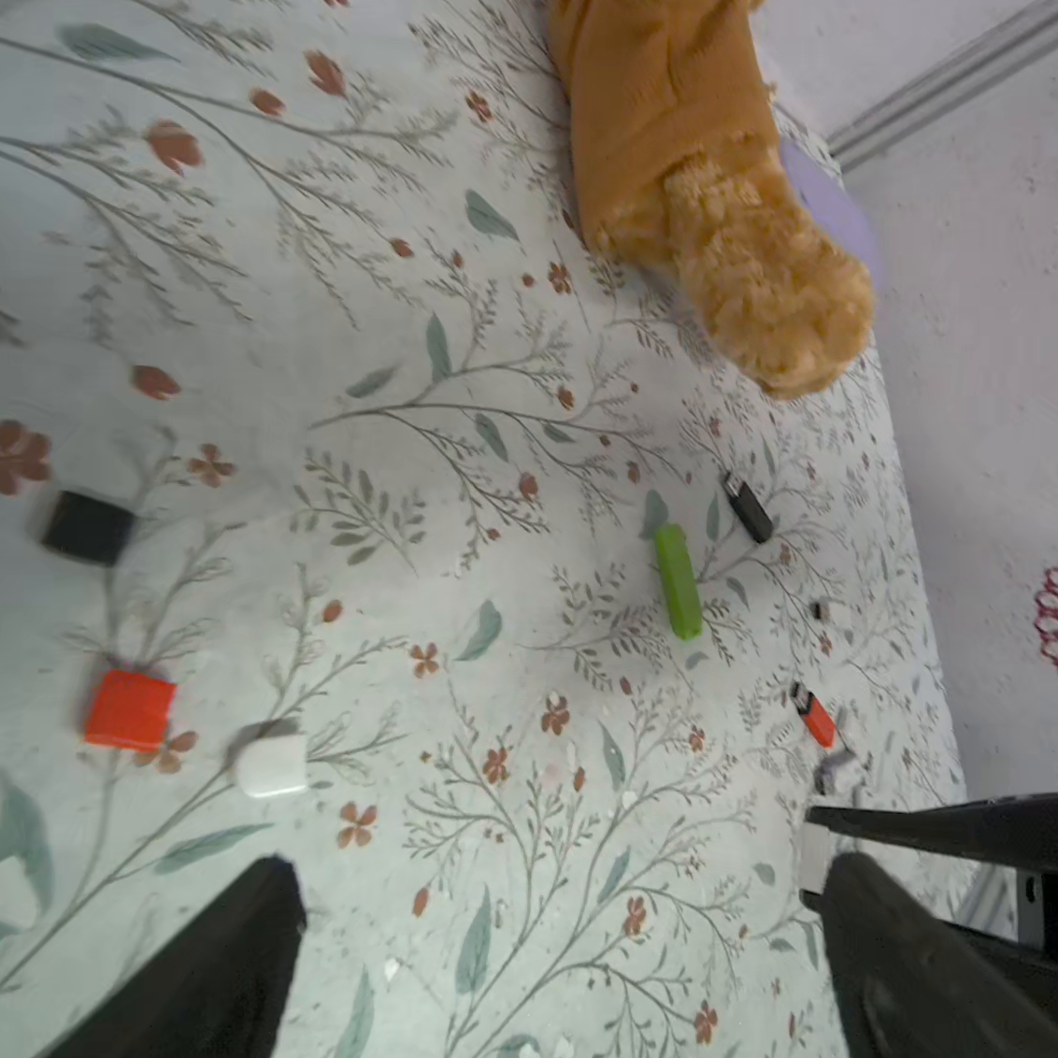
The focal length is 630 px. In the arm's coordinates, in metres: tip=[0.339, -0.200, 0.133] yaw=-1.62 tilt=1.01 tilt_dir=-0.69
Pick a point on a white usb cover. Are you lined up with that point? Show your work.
White usb cover: pixel (269, 764)
Spot straight below the gripper: (271, 808)
Error right in the picture: about -0.004 m
Error up in the picture: about 0.012 m
Picture right, in the arm's axes = (cos(yaw), sin(yaw)) = (cos(-1.62), sin(-1.62)) = (-0.049, -0.999)
Picture up, in the arm's axes = (-sin(yaw), cos(yaw)) = (0.999, -0.049)
Move = error right * picture right + error up * picture up = -0.004 * (-0.049, -0.999) + 0.012 * (0.999, -0.049) = (0.012, 0.003) m
Goal = tip + move = (0.339, -0.200) + (0.012, 0.003) = (0.351, -0.197) m
Distance to move = sqrt(0.012^2 + 0.003^2) = 0.012 m
Lined up (within 0.02 m)? 0.012 < 0.02, so yes
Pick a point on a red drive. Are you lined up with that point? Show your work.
Red drive: pixel (811, 710)
Spot straight below the gripper: (271, 808)
Error right in the picture: about 0.350 m
Error up in the picture: about 0.030 m
Picture right, in the arm's axes = (cos(yaw), sin(yaw)) = (cos(-1.62), sin(-1.62)) = (-0.049, -0.999)
Picture up, in the arm's axes = (-sin(yaw), cos(yaw)) = (0.999, -0.049)
Move = error right * picture right + error up * picture up = 0.350 * (-0.049, -0.999) + 0.030 * (0.999, -0.049) = (0.013, -0.351) m
Goal = tip + move = (0.339, -0.200) + (0.013, -0.351) = (0.352, -0.551) m
Distance to move = sqrt(0.013^2 + (-0.351)^2) = 0.351 m
Lined up (within 0.02 m)? 0.351 >= 0.02, so no
